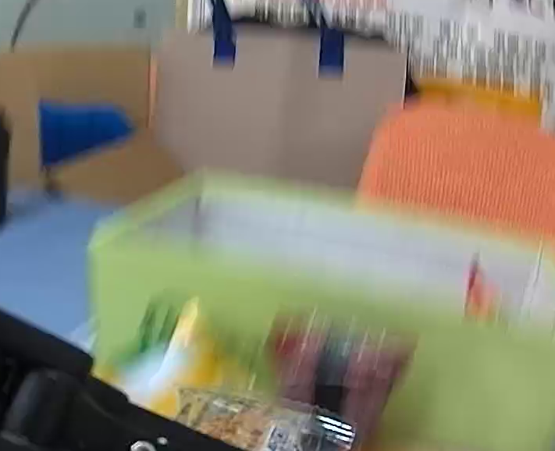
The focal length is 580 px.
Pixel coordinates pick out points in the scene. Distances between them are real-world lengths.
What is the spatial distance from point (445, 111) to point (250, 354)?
2.026ft

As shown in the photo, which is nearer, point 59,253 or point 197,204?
point 197,204

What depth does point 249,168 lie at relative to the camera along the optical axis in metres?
0.997

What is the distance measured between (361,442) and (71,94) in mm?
942

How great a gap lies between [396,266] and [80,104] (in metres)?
0.784

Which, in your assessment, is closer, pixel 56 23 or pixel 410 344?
pixel 410 344

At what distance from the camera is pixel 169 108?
101.2 centimetres

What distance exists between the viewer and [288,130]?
971 millimetres

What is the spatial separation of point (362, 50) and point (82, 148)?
1.688 feet

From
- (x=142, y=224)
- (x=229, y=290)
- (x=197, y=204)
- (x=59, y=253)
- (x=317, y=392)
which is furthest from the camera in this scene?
(x=59, y=253)

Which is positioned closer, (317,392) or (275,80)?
(317,392)

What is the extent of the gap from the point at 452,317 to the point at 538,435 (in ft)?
0.280

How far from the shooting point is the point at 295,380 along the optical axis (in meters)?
0.274

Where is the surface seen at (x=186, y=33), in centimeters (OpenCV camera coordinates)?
(-14.9, -34.3, 98.2)

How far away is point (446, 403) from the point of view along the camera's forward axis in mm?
289

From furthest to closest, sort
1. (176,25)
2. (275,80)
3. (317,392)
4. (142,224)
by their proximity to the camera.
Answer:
(176,25) > (275,80) > (142,224) > (317,392)

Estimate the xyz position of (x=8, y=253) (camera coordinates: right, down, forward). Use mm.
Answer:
(-256, 21, 516)

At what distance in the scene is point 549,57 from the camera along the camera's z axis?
1.008 m

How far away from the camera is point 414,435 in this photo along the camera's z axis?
29.8 centimetres

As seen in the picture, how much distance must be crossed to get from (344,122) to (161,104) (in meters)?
0.322

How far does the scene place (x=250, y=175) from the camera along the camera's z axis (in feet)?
3.280

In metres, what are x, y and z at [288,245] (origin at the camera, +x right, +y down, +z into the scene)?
(0.009, 0.016, 0.464)

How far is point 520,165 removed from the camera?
778 mm
